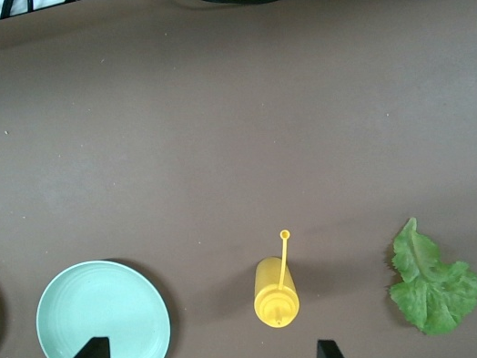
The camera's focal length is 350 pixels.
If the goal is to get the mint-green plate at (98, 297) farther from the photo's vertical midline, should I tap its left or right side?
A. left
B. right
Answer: B.
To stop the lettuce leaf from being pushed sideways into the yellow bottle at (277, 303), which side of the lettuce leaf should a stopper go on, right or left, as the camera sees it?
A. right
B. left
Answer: B.
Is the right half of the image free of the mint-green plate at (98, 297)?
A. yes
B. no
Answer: A.
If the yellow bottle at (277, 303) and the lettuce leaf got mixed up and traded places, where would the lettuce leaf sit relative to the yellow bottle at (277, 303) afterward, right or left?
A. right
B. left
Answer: B.
